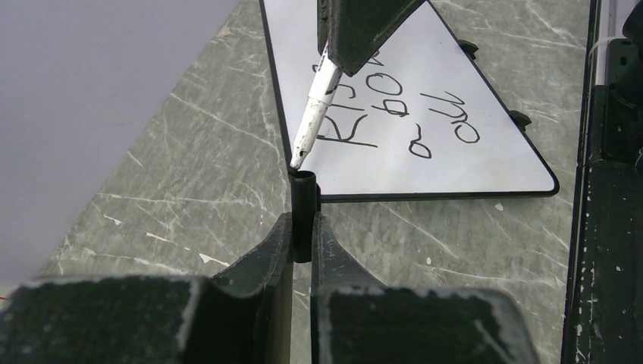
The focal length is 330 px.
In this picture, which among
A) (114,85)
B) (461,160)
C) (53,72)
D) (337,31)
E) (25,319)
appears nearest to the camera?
(25,319)

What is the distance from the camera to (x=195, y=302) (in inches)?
1.42

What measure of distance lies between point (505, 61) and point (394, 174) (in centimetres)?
34.1

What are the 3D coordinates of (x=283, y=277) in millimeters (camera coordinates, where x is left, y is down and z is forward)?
(9, 24, 84)

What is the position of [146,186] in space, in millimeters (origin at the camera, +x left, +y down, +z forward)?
(299, 5, 559)

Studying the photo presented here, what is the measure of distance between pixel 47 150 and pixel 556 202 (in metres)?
0.72

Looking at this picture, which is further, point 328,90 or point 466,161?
point 466,161

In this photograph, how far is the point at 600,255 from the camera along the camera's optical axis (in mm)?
332

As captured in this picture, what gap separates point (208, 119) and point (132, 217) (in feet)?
0.70

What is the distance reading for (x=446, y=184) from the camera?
0.30 meters

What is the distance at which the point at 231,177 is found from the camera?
51.9 centimetres

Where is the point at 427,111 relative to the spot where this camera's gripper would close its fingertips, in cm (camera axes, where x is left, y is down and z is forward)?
(-12.4, -9.7, 21.2)

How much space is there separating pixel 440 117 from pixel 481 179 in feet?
0.28

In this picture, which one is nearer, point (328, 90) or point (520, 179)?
point (328, 90)

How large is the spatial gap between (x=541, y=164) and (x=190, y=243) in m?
0.47

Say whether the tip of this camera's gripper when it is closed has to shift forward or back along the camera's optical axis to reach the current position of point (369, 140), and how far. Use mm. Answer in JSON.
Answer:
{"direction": "forward", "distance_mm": 159}

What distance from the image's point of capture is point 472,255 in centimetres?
36.6

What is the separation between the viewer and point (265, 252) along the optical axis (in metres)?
0.10

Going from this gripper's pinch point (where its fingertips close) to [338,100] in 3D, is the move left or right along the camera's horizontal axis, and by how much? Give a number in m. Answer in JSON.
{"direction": "right", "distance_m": 0.024}

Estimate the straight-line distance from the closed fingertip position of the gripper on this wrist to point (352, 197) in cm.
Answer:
11.8

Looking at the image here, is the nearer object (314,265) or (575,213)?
(314,265)

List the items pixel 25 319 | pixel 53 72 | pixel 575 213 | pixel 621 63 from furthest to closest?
1. pixel 53 72
2. pixel 621 63
3. pixel 575 213
4. pixel 25 319

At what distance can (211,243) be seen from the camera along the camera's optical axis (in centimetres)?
46.7

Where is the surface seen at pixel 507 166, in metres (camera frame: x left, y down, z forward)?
(-0.197, -0.019, 0.343)

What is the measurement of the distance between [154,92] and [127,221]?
0.27 meters

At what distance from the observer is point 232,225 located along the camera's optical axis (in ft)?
1.55

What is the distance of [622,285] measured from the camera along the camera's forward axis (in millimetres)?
315
